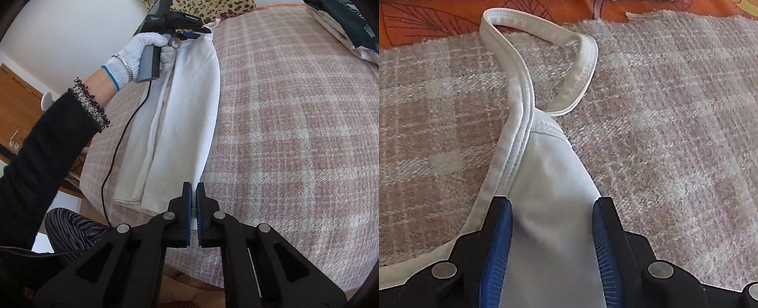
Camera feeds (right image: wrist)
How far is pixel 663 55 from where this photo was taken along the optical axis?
197mm

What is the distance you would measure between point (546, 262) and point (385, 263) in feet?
0.203

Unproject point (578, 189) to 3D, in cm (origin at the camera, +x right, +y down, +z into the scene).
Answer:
(0.4, 1.3, 12.7)

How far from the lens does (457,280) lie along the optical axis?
7.5cm

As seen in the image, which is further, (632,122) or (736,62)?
(736,62)

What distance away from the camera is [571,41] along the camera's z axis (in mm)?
178

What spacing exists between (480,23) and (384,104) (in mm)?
68

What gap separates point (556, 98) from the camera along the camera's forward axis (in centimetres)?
16.0

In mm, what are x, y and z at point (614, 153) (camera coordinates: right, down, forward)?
(21, 0, 155)

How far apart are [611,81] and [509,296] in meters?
0.116

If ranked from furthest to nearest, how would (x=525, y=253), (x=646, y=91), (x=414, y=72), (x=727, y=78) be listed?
(x=727, y=78) > (x=646, y=91) > (x=414, y=72) > (x=525, y=253)

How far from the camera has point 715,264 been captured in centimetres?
14.1

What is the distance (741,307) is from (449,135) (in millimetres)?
126

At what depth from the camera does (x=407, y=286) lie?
0.070 meters

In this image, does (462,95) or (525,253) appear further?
(462,95)

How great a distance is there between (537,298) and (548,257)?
1.6 cm

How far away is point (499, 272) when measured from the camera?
0.094 m

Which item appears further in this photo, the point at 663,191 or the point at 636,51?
the point at 636,51

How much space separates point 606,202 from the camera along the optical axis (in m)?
0.113

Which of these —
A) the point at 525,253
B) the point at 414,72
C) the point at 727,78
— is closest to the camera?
the point at 525,253

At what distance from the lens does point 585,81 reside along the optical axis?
16.9 cm

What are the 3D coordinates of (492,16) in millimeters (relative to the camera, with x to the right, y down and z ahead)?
(-41, -74, 169)

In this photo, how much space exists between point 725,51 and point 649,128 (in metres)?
0.109
